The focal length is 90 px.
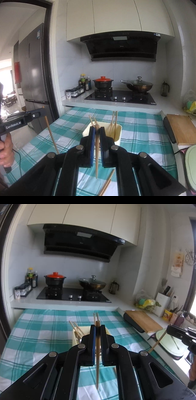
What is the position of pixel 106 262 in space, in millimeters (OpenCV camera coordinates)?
(126, -554, 1214)

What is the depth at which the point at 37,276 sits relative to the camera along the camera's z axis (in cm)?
100.3

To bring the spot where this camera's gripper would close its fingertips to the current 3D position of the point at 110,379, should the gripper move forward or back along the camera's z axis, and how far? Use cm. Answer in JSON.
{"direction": "forward", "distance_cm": 16.2}

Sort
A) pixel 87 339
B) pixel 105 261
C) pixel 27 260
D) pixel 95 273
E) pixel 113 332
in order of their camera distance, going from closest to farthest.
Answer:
1. pixel 87 339
2. pixel 113 332
3. pixel 27 260
4. pixel 105 261
5. pixel 95 273

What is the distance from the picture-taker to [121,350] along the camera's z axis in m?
0.072

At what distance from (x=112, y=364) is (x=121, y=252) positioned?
1487 mm

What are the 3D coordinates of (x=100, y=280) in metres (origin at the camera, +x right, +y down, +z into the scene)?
(0.038, -0.327, 1.374)

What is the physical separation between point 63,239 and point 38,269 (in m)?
0.515

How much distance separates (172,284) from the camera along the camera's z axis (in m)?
0.828

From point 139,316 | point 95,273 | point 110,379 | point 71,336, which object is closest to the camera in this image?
point 110,379

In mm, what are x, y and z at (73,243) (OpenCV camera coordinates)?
(-286, -681, 903)

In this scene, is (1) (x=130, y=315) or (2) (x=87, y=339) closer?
(2) (x=87, y=339)

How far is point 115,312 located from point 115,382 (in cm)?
68.4

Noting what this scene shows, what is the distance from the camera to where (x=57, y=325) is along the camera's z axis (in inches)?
21.76

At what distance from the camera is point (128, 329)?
0.684m

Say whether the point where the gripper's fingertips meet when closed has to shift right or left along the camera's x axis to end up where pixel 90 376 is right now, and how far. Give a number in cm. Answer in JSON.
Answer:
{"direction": "left", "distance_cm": 2.8}

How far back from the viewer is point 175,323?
0.723 meters

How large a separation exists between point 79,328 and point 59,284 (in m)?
0.675

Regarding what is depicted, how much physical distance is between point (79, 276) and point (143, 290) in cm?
85.9

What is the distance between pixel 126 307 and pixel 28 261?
4.200 feet

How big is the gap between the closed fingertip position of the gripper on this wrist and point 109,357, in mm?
64

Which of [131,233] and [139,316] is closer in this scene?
[139,316]

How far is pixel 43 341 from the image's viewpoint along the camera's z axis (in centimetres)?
40.3

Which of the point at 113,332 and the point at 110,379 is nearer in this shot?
the point at 110,379

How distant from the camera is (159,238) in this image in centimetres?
75.7

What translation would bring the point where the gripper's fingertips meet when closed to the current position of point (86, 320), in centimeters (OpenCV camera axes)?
(-8.2, 10.3, 55.6)

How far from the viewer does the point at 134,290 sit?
1028mm
